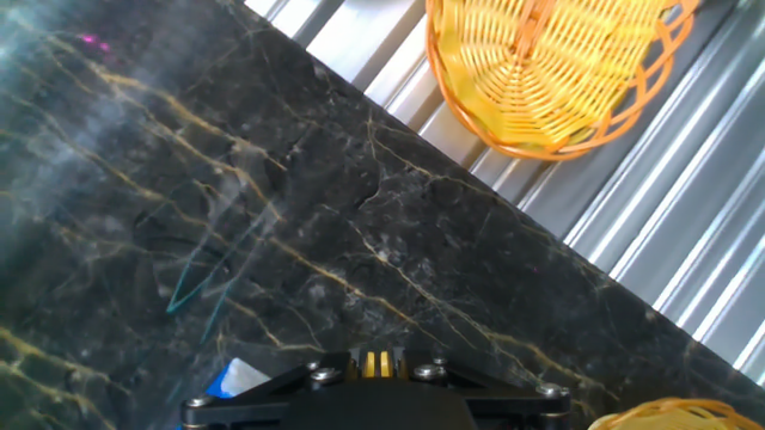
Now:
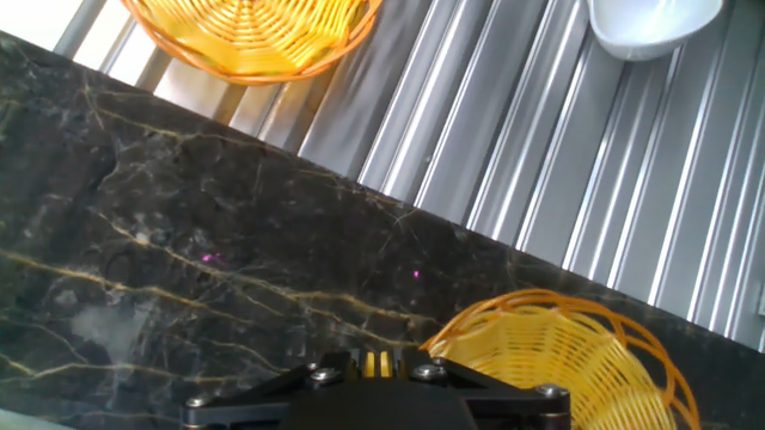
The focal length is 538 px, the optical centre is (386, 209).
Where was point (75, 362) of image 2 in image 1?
[312, 344]
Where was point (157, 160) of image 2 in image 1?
[409, 193]
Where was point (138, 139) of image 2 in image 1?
[398, 171]
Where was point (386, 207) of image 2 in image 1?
[589, 275]
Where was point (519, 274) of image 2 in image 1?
[694, 364]
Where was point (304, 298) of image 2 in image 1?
[496, 338]
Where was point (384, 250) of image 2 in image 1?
[575, 313]
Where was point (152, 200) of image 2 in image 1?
[397, 225]
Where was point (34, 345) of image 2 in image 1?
[286, 323]
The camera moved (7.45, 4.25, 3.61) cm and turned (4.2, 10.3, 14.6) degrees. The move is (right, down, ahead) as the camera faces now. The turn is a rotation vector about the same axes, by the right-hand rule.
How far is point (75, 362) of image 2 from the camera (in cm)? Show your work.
Match in image 1: (312, 344)
Lens distortion: small
Corrected for the turn = (312, 344) rotated by (-4.2, -10.3, -14.6) degrees = (253, 420)
Disparity in x = 253 - 75 = 178 px
Pixels from centre = 253 - 386 = -133 px
Depth = (focal length · move right - pixels from centre · move ahead) / disparity = (538 · 7.45 - (-133) · 3.61) / 178 = (4008.1 - (-480.13)) / 178 = 4488.23 / 178 = 25.2 cm
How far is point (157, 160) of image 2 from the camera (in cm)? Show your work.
Match in image 1: (409, 193)
Lens distortion: small
Corrected for the turn = (409, 193) rotated by (-4.2, -10.3, -14.6) degrees = (313, 239)
Disparity in x = 313 - 157 = 156 px
Pixels from centre = 313 - 386 = -73 px
Depth = (focal length · move right - pixels from centre · move ahead) / disparity = (538 · 7.45 - (-73) · 3.61) / 156 = (4008.1 - (-263.53)) / 156 = 4271.63 / 156 = 27.4 cm
